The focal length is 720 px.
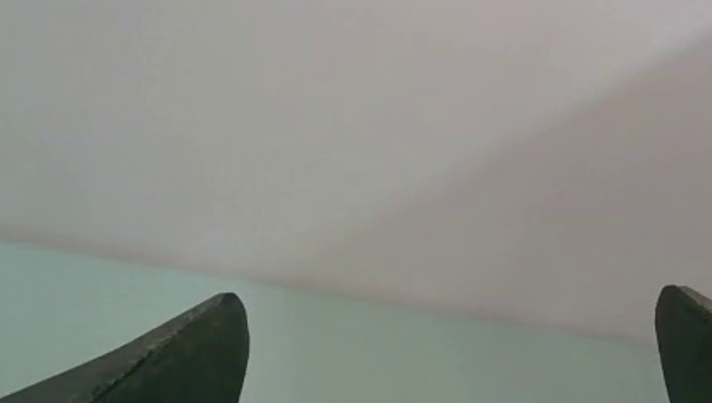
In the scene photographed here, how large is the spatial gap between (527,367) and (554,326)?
123mm

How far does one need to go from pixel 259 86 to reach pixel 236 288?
0.847 feet

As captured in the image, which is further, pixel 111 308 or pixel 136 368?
pixel 111 308

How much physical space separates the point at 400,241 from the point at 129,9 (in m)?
0.411

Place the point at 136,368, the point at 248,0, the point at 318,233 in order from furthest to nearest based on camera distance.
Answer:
1. the point at 318,233
2. the point at 248,0
3. the point at 136,368

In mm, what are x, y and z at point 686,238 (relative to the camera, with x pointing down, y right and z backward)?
(54, 483, -993)

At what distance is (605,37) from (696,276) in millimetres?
437

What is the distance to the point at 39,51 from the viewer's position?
0.752 meters

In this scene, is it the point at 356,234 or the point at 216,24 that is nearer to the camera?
the point at 216,24

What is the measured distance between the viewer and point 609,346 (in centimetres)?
105.3

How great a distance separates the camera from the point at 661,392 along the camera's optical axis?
100.2cm

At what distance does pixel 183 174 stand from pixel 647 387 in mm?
708

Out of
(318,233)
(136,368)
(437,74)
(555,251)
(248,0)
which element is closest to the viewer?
(136,368)

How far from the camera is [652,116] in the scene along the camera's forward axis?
2.854 feet

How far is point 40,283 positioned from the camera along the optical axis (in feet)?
2.676

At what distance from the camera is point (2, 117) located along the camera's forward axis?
78.5 cm

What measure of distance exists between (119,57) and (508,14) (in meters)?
0.408

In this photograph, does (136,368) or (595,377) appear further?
(595,377)

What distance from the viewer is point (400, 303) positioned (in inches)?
38.71

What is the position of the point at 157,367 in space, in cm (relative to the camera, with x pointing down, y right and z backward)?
(2.5, -2.9, -11.1)

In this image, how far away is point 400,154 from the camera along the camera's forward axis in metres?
0.860

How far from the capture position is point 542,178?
2.965ft

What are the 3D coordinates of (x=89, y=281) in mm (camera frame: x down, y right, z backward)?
(90, -291, -840)
